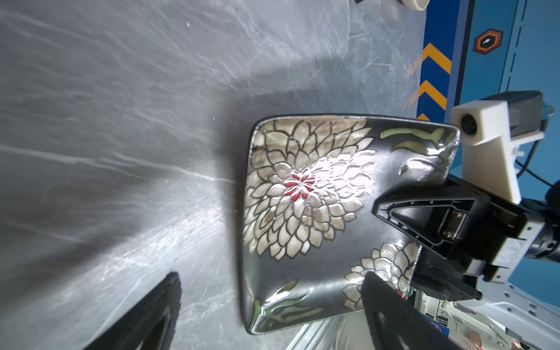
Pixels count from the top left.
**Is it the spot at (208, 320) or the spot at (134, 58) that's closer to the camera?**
The spot at (134, 58)

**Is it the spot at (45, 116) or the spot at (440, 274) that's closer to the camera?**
The spot at (45, 116)

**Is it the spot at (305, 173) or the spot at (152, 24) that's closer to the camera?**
The spot at (152, 24)

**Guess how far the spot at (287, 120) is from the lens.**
13.6 cm

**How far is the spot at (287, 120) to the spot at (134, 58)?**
9.2 cm

